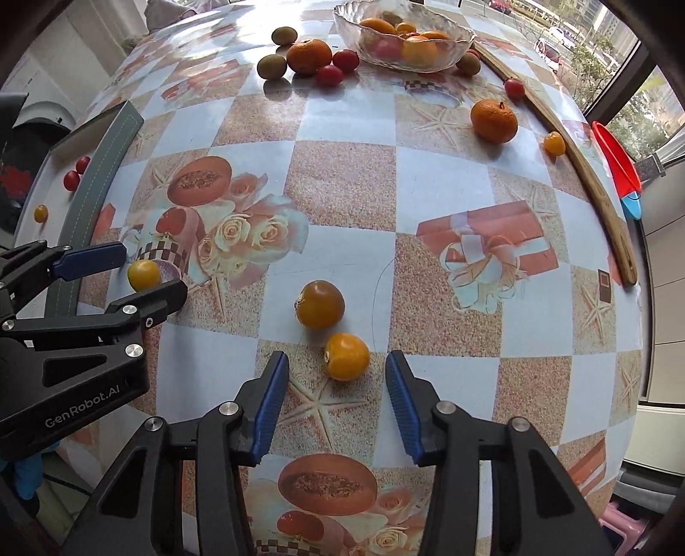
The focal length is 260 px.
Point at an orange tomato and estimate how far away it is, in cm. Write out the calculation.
Position in the image: (346, 356)
Edges: (347, 332), (347, 382)
Apparent size = 382 - 332 = 50 px
Actual size ≈ 2.2 cm
Distance from the camera = focal length · actual size / apparent size = 260 · 2.2 / 50 = 11.4 cm
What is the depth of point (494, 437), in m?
0.06
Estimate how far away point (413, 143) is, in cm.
14.9
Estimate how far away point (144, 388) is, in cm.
7.5
